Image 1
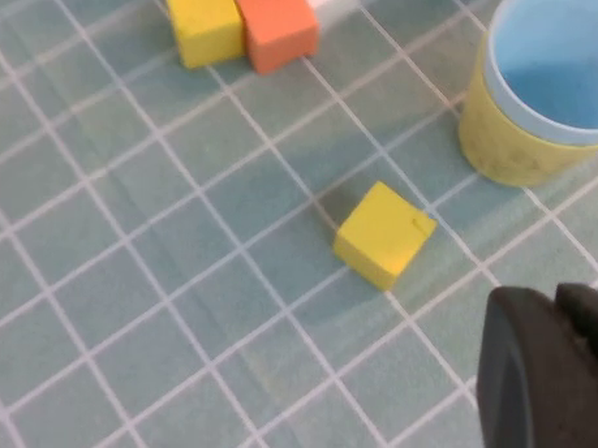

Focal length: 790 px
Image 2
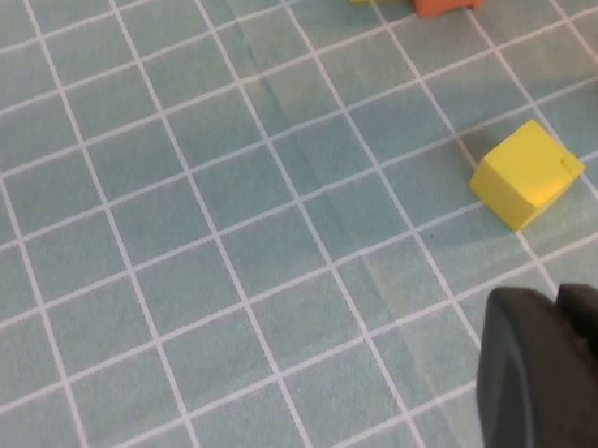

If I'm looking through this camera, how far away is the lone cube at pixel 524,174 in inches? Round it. 15 inches
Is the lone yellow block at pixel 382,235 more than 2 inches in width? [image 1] no
